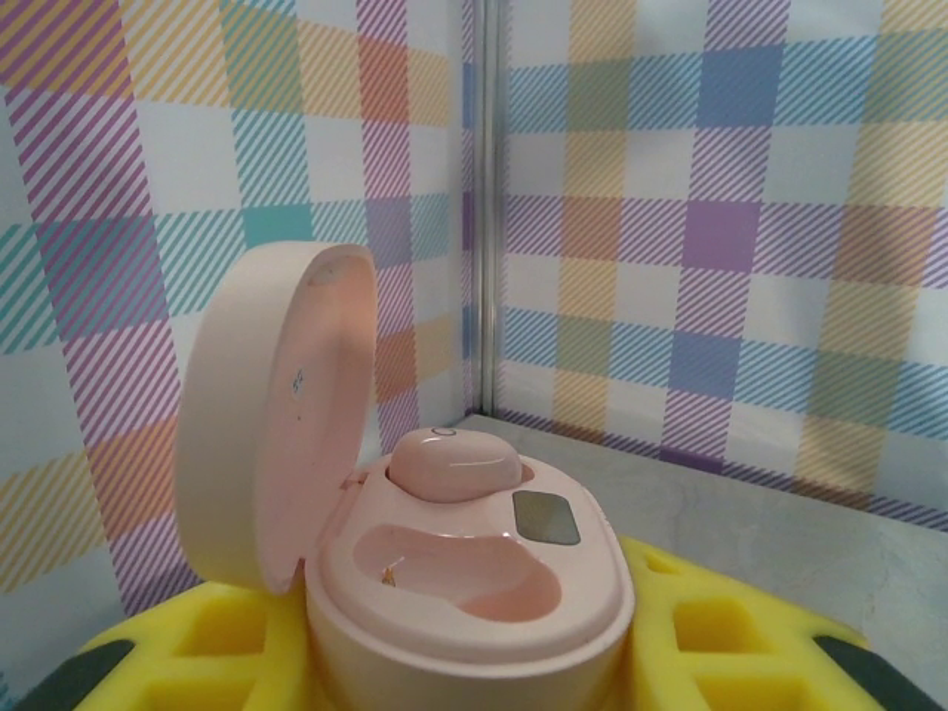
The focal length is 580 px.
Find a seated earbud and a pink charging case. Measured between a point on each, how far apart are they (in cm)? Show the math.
Seated earbud: at (452, 464), depth ≈ 8.5 cm
Pink charging case: at (474, 591), depth ≈ 6.7 cm
Gap across the image ≈ 1.2 cm
Depth gap = 8.5 − 6.7 = 1.8 cm
Straight-line distance = √(gap across the image² + depth gap²) = √(1.2² + 1.8²) = 2.2 cm
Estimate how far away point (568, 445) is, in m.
0.832
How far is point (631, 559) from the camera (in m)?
0.076
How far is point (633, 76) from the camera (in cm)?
75.3
